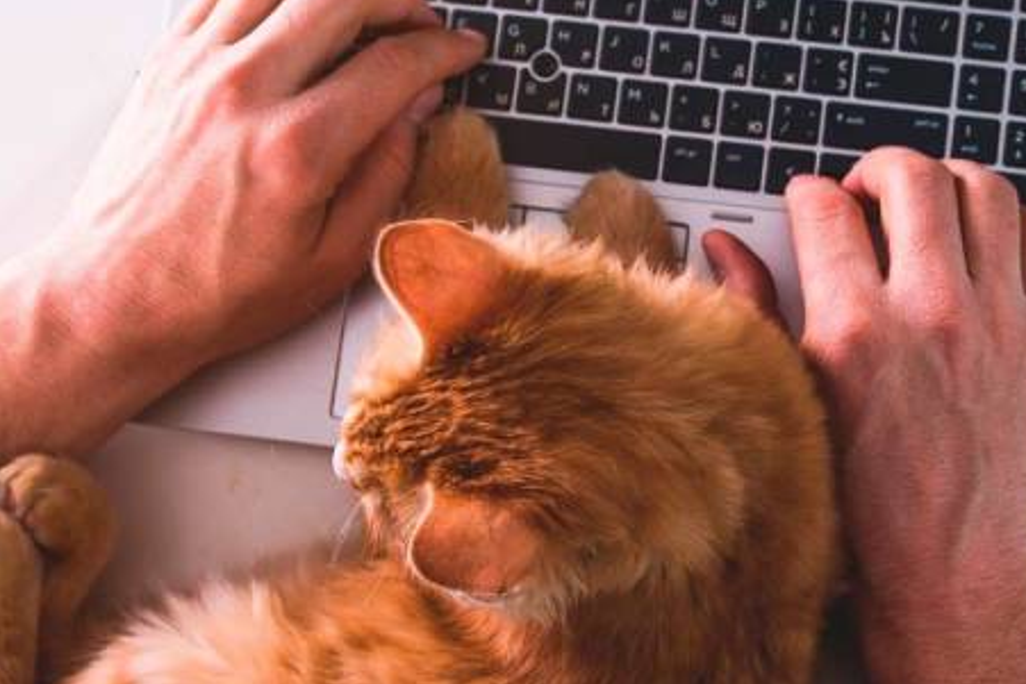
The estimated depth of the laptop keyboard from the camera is 66 centimeters.
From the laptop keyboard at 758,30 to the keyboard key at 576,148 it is 8 centimeters.
